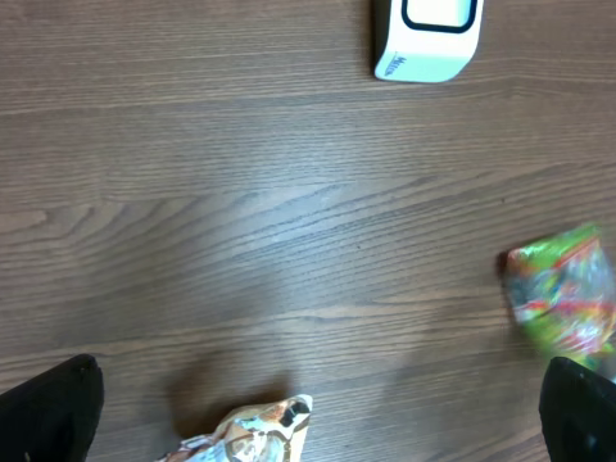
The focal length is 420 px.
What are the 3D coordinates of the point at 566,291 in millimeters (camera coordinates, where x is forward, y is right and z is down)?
(460, 292, 69)

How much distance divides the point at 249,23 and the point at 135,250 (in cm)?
24.7

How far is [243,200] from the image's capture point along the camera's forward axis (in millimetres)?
405

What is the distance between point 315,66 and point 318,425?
0.359 m

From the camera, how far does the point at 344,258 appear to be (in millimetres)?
420

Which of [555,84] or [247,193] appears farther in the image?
[555,84]

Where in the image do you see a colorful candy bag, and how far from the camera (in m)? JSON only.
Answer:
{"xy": [561, 306], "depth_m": 0.456}

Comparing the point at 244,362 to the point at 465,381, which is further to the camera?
the point at 465,381

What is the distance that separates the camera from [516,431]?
0.444 meters

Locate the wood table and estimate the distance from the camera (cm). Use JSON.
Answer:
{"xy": [188, 193], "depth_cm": 39.7}

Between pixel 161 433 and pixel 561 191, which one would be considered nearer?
pixel 161 433

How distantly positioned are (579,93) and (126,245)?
1.720 feet

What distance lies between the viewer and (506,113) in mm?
460

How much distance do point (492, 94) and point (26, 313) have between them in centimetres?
51.3

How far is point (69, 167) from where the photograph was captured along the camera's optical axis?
14.95 inches

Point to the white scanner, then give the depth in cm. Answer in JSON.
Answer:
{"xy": [429, 40], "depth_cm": 37.4}

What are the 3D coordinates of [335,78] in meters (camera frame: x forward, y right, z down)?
(0.426, 0.028, -0.156)

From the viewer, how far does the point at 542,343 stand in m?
0.453

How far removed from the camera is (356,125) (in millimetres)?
428

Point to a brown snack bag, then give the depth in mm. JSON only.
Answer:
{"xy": [240, 438], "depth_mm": 336}

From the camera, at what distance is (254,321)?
1.318ft
